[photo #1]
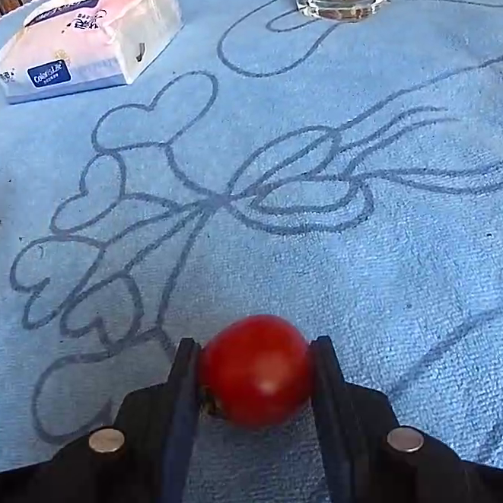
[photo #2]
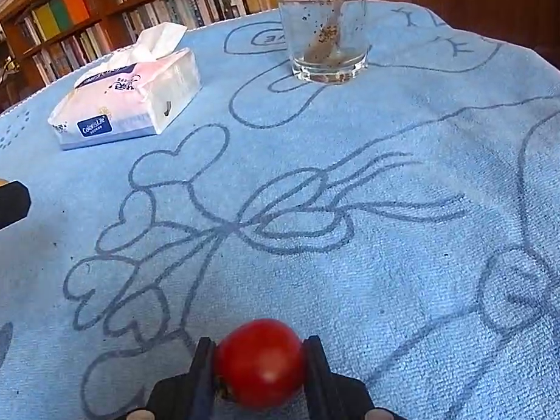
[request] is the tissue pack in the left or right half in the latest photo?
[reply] left
